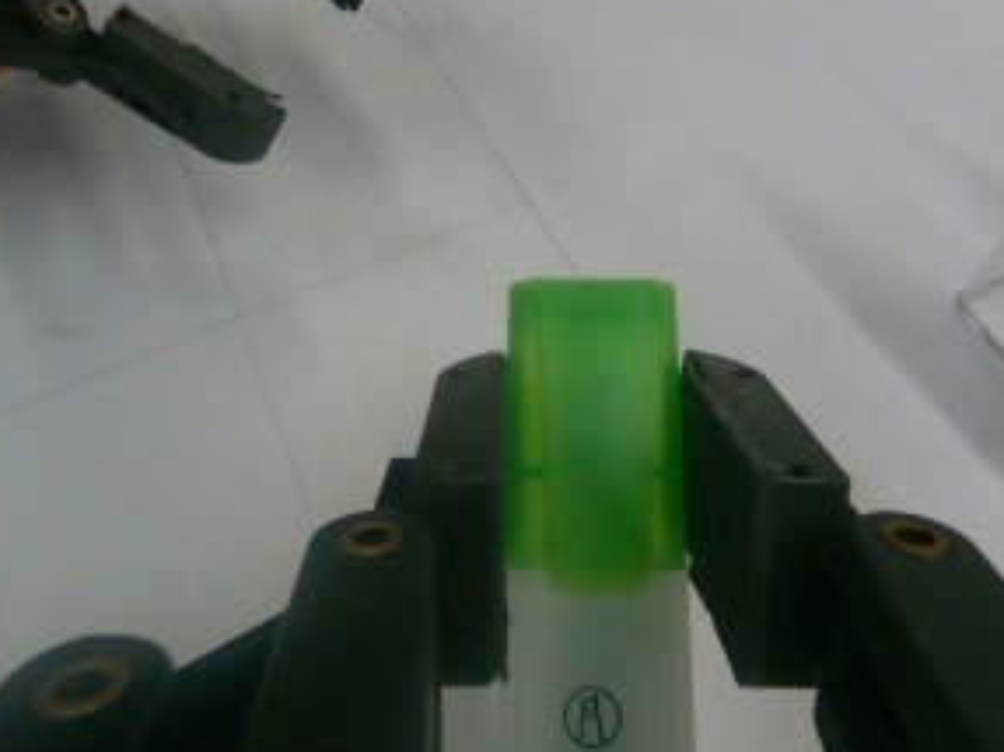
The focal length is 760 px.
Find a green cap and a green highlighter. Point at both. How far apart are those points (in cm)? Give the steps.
Green cap: at (592, 330), depth ~ 8.7 cm
Green highlighter: at (596, 557), depth ~ 7.8 cm
Gap in the image plane ~ 2.4 cm
Depth gap = 8.7 - 7.8 = 0.9 cm
Total distance = sqrt(gap in the image plane**2 + depth gap**2) = sqrt(2.4**2 + 0.9**2) = 2.6 cm
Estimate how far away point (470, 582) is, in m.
0.07
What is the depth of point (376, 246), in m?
0.23
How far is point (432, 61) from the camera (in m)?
0.27
